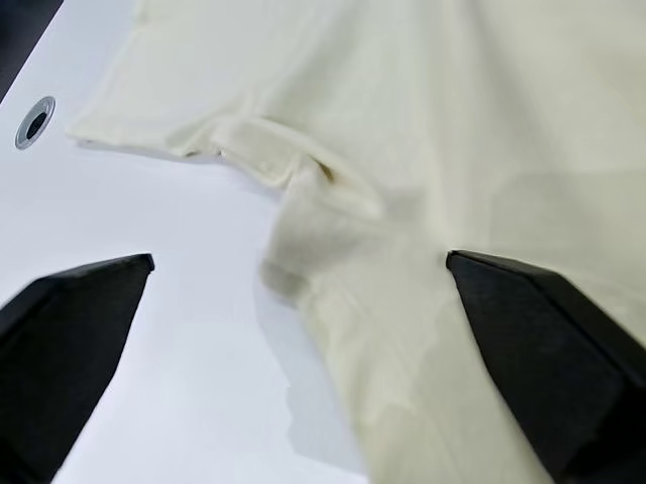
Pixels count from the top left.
Query: Which is more close to camera, the spot at pixel 83,324 or the spot at pixel 28,144? Reply in plain English.
Result: In this photo, of the spot at pixel 83,324 and the spot at pixel 28,144, the one closer to the camera is the spot at pixel 83,324.
Query: Depth check: is the spot at pixel 335,326 in front of the spot at pixel 369,16 from the camera's point of view?
Result: yes
Query: Need to know if the spot at pixel 308,255 is further from the camera than the spot at pixel 135,49.
Result: no
Query: How far is the spot at pixel 308,440 from me, looking through this camera, in centimeters? Reply in plain English.
Result: From the lens, the spot at pixel 308,440 is about 10.7 centimeters away.
Query: I'm wondering how far the spot at pixel 83,324 is from the spot at pixel 308,255. (Unit: centimeters) Reply in plain English.
Result: The distance separating the spot at pixel 308,255 and the spot at pixel 83,324 is roughly 6.6 centimeters.
